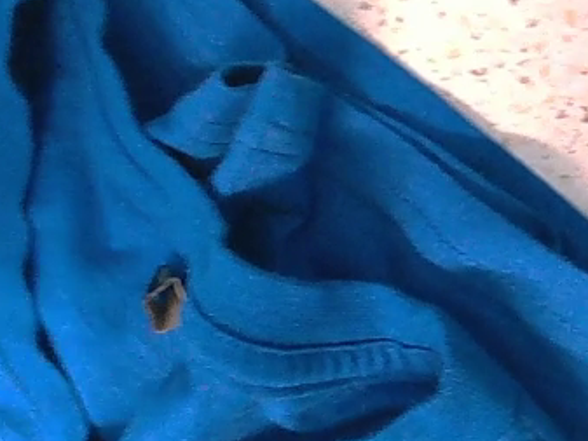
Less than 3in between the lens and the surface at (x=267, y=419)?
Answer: No.
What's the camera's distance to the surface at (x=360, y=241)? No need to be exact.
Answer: Maybe 16cm.
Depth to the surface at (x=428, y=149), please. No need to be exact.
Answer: Around 16cm.
